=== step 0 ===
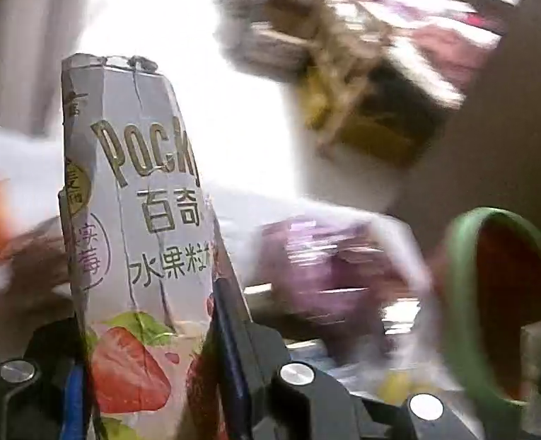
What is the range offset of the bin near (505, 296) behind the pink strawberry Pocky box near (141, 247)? Approx. 459 mm.
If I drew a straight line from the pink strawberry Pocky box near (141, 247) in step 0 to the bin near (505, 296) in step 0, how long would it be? Approx. 598 mm.
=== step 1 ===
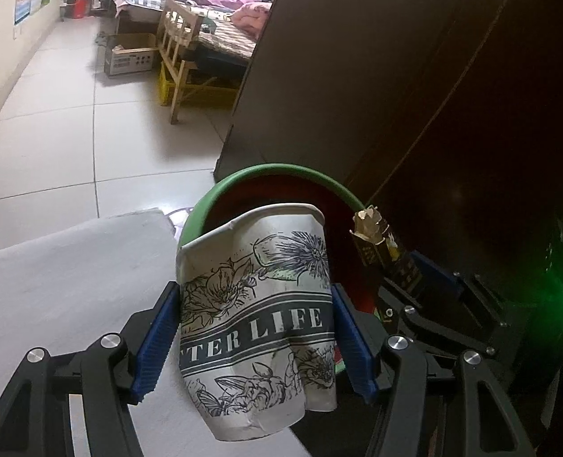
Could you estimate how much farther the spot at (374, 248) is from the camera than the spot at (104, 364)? Approx. 104 mm.
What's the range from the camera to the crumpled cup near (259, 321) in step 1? Approx. 92 mm.
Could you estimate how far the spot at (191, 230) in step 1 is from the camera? Approx. 215 mm.
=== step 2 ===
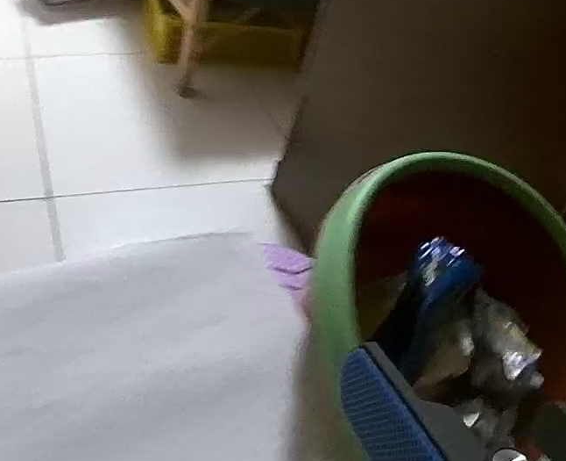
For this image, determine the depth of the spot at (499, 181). Approx. 401 mm.
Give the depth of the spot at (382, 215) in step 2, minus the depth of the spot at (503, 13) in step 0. -2476 mm.
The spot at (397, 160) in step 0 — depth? Approx. 1741 mm.
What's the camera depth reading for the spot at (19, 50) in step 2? Approx. 1309 mm.
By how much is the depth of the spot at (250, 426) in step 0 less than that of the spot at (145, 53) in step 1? 1142 mm.
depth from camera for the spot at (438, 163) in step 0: Approx. 1045 mm.
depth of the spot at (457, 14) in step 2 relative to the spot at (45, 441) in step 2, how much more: Approx. 371 mm.
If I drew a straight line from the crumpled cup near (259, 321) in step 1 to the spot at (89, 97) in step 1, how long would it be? Approx. 1508 mm.
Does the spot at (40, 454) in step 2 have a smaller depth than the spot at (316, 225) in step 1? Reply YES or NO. NO.
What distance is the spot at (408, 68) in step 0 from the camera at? Approx. 1312 mm.
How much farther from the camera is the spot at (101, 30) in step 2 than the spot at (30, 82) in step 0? 966 mm.
